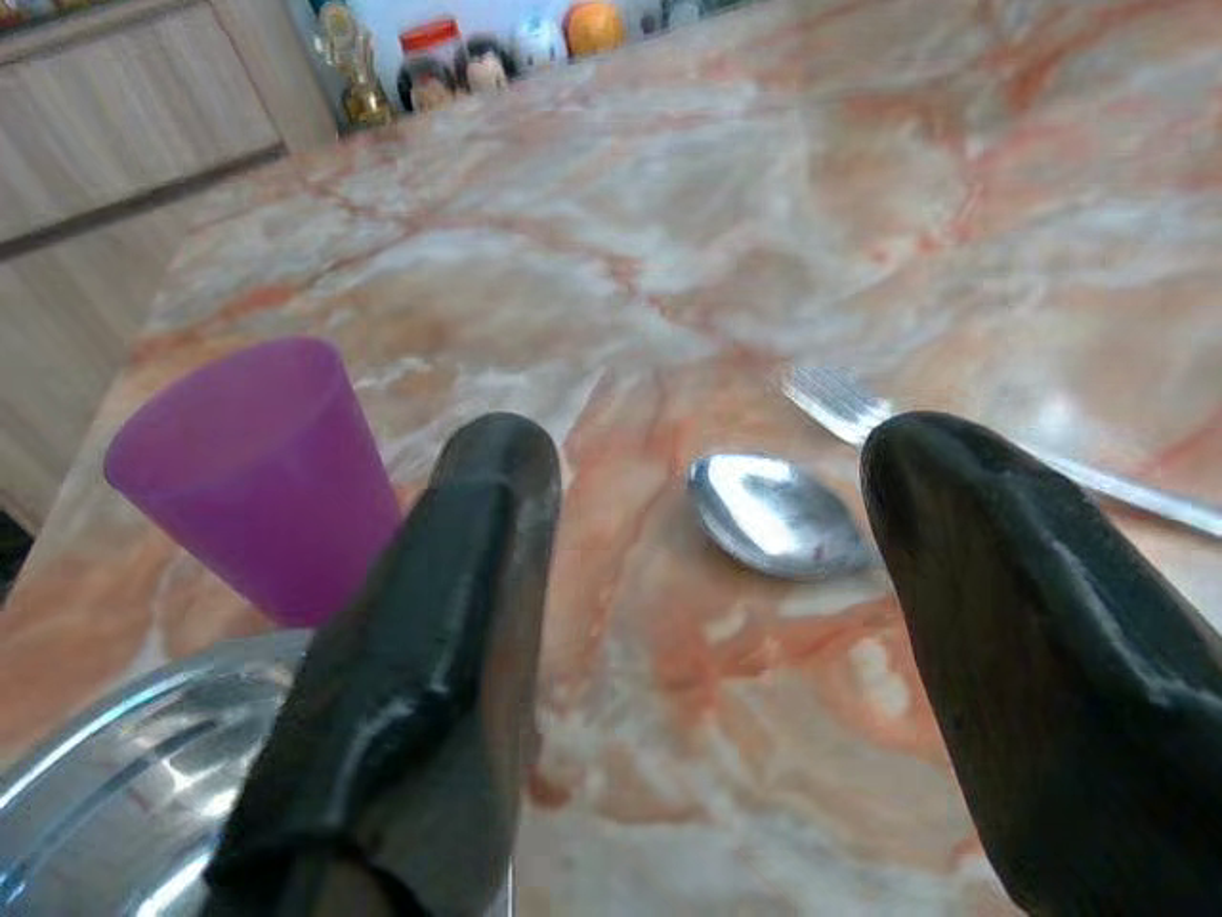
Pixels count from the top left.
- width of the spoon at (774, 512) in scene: 4.8 centimeters.
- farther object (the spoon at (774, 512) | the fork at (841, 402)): The fork.
